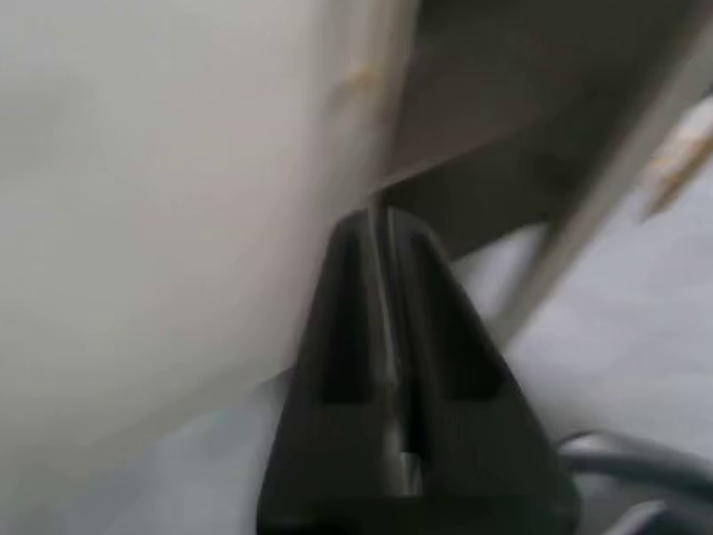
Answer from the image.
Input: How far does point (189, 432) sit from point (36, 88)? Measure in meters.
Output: Approximately 0.579 meters.
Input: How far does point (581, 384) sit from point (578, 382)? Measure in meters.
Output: Approximately 0.006 meters.
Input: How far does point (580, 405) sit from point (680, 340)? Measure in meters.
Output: Approximately 0.256 meters.
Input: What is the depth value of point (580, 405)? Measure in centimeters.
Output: 92.3 centimeters.
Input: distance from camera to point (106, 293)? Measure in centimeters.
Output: About 51.8 centimeters.
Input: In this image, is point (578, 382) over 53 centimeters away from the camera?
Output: yes
